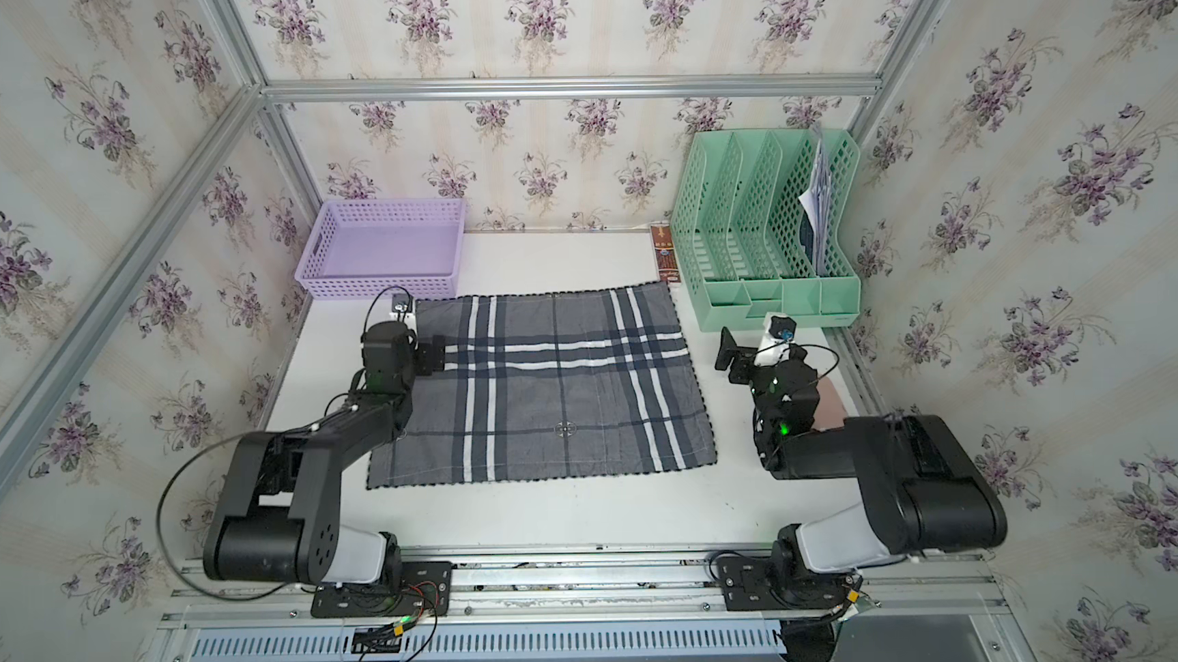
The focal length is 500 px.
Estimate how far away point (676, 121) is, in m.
1.064
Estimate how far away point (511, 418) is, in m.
0.929
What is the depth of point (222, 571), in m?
0.426
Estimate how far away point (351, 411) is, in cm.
60.6
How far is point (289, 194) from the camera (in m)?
1.111
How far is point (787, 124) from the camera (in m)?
1.066
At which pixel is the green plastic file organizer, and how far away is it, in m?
(766, 226), 1.090 m
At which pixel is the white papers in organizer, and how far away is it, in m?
(813, 203), 0.936 m
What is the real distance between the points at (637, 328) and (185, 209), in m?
0.815
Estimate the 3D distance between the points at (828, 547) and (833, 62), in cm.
85.2
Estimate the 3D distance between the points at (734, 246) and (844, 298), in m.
0.262
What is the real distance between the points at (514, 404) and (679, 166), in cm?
64.3
